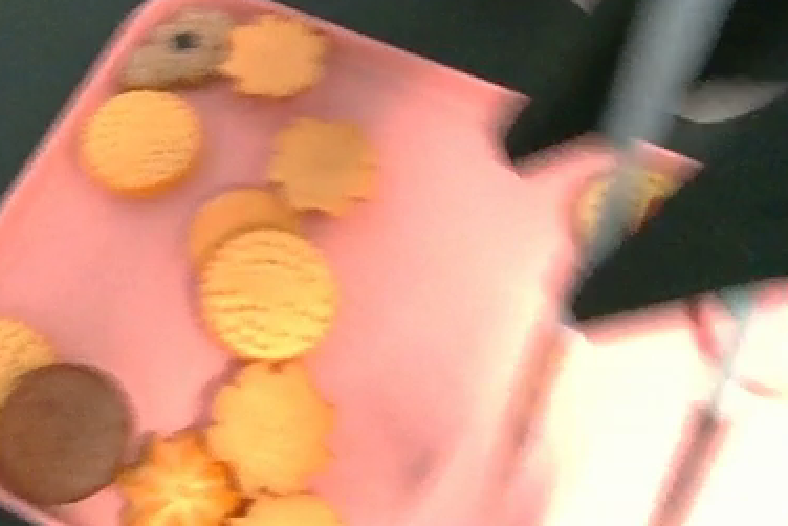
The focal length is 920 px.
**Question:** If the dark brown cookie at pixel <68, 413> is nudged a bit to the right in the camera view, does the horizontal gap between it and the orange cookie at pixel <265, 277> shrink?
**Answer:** yes

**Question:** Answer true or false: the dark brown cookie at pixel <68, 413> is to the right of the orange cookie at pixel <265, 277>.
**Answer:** false

